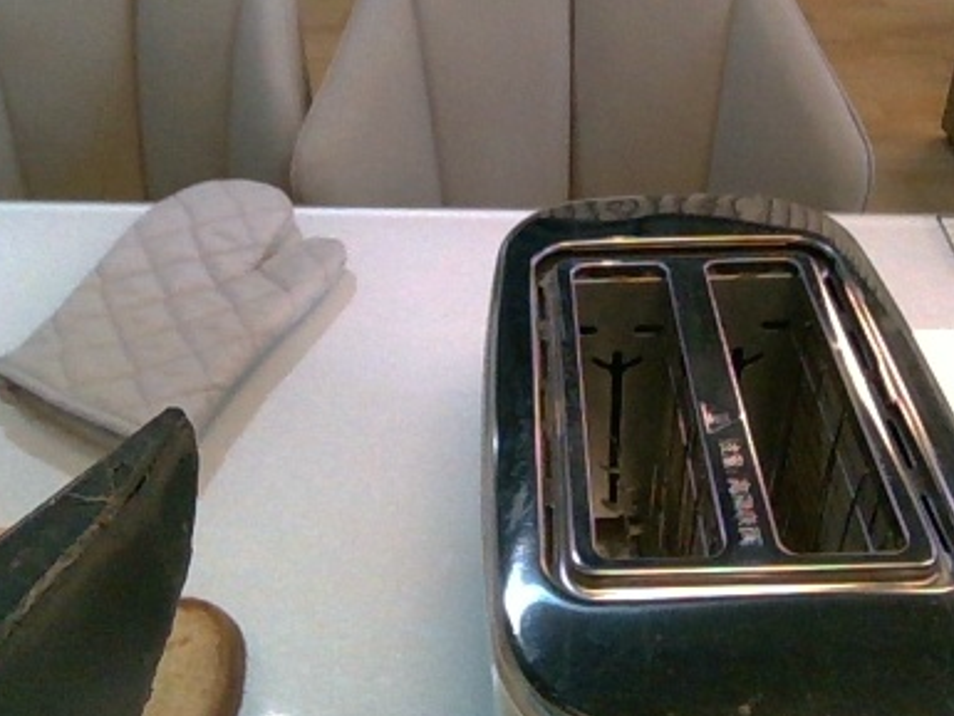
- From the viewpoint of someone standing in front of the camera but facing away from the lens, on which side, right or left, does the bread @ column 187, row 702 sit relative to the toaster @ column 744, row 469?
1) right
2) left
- 2
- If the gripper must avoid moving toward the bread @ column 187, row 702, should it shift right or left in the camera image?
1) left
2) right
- 2
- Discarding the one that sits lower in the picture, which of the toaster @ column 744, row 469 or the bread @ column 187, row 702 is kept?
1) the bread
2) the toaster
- 2
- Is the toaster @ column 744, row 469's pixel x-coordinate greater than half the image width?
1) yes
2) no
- 1
